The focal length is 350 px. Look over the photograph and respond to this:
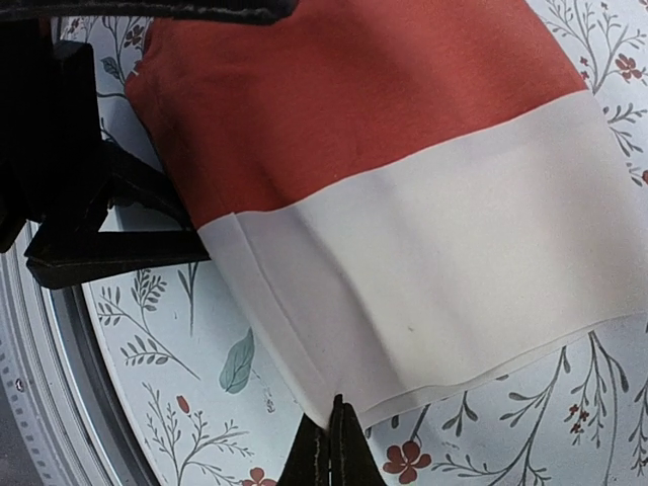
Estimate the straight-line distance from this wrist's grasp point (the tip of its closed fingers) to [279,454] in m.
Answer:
0.04

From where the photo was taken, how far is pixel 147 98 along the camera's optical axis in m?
0.14

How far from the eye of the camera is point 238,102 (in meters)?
0.12

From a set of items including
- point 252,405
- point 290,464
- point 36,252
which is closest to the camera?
point 290,464

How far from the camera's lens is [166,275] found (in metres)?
0.14

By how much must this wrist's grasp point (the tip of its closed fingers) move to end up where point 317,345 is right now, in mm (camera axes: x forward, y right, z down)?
(20, -4, -17)

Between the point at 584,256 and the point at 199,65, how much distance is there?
165mm

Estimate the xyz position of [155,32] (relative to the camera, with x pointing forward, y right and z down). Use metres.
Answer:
(0.140, -0.087, -0.106)

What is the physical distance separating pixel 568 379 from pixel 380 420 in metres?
0.07

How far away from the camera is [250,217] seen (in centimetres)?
12.0

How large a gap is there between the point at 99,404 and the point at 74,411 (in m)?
0.02

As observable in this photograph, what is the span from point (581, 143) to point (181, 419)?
0.635ft

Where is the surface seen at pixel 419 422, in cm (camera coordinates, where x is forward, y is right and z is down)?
(10.6, 3.3, 6.3)

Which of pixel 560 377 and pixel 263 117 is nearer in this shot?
pixel 560 377

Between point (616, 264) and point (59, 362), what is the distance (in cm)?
27.7

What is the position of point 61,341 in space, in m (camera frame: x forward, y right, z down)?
(0.155, -0.155, 0.059)

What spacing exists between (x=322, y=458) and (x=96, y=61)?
0.760 feet

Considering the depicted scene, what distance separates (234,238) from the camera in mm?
119

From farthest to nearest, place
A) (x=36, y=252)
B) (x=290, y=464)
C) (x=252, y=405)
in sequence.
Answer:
(x=252, y=405)
(x=36, y=252)
(x=290, y=464)

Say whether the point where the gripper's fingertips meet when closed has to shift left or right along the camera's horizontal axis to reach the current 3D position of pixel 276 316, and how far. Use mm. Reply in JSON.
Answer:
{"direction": "left", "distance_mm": 18}

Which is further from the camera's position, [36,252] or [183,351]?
[183,351]

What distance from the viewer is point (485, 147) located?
0.10m

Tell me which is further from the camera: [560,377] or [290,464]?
[560,377]

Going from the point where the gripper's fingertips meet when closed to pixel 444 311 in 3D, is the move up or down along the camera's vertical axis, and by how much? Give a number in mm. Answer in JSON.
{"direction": "up", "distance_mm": 29}

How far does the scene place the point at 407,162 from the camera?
110 millimetres

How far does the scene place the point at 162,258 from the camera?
0.355 ft

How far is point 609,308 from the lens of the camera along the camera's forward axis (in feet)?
0.30
